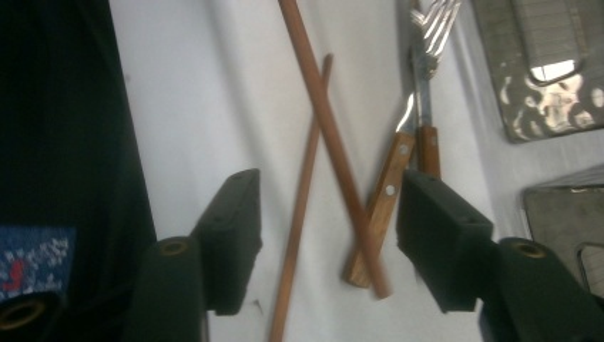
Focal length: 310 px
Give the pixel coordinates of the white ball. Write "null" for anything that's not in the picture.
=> null
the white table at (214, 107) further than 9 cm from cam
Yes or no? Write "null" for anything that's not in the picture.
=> yes
